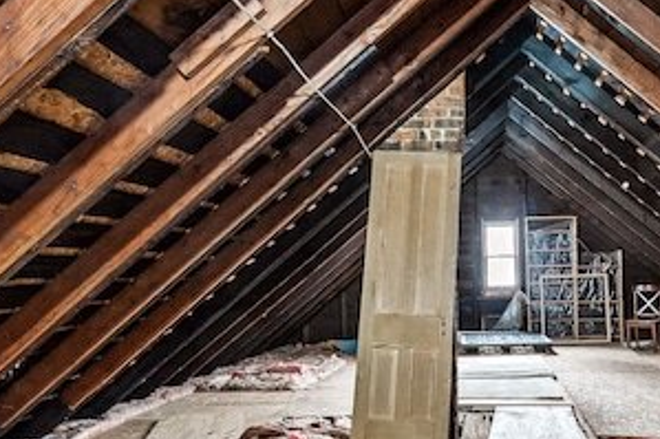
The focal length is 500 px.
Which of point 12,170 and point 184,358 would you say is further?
point 184,358

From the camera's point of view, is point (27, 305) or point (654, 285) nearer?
point (27, 305)

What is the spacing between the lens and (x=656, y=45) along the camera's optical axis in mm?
2397

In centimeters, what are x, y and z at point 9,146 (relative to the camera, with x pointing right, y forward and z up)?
(-95, 196, 20)

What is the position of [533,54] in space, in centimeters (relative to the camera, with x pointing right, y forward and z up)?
(195, 453, 155)

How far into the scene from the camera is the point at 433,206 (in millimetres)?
2940

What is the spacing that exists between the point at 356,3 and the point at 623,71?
1.89 m

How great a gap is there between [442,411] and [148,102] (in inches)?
79.7

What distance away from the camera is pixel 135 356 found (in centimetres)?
383

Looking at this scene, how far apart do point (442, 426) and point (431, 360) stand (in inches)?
15.0

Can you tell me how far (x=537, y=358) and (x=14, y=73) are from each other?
6.19 meters

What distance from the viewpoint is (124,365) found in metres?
3.84

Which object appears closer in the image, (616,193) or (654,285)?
(616,193)

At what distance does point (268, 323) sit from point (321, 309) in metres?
2.77

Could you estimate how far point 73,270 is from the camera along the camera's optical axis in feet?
8.81

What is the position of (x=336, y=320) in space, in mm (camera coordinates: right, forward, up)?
(246, 9131, -1883)

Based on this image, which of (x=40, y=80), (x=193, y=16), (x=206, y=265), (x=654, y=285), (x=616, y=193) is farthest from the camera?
(x=654, y=285)

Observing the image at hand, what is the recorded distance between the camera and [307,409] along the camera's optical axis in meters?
4.31

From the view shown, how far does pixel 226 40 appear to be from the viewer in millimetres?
1854

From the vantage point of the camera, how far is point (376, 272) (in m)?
2.94

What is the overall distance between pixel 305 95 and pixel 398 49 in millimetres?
811

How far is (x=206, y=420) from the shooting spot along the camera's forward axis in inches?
163

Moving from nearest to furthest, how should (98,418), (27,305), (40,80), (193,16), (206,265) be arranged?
(40,80) < (193,16) < (27,305) < (206,265) < (98,418)
